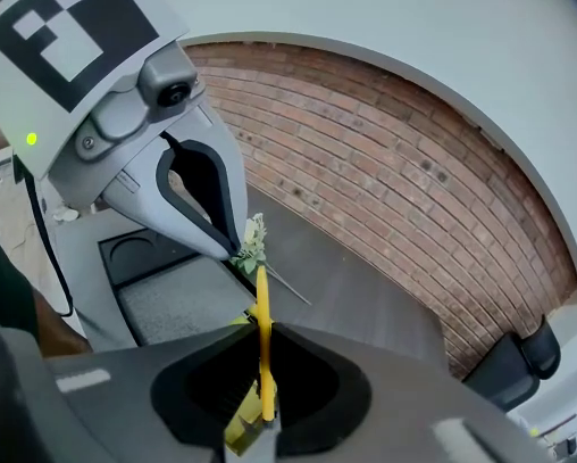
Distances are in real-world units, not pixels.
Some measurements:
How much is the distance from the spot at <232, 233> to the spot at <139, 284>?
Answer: Just about 0.234 m.
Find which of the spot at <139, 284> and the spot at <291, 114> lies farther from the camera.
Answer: The spot at <291, 114> is further away.
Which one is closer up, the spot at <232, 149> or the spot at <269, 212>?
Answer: Closer: the spot at <232, 149>
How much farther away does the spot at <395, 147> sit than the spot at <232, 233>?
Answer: Something like 0.422 m.
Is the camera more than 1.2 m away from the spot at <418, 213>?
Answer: No.
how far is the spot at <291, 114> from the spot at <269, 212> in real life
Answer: About 0.441 m, straight-line.
